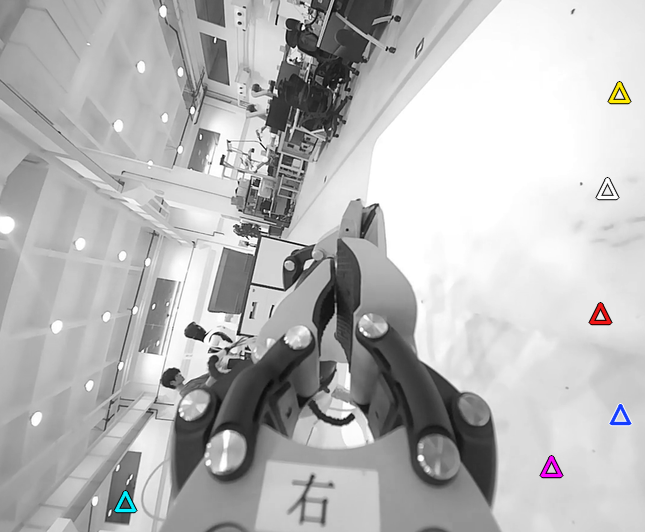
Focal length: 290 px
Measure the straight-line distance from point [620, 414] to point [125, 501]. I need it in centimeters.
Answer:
829.3 cm.
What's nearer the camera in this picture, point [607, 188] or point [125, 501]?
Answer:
Point [607, 188].
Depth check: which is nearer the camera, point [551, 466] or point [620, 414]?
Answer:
Point [620, 414].
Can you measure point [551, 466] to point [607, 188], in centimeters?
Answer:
20.6 cm.
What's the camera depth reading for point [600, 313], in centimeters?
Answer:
18.6 cm.
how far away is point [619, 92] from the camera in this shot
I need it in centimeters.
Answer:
19.1 cm.
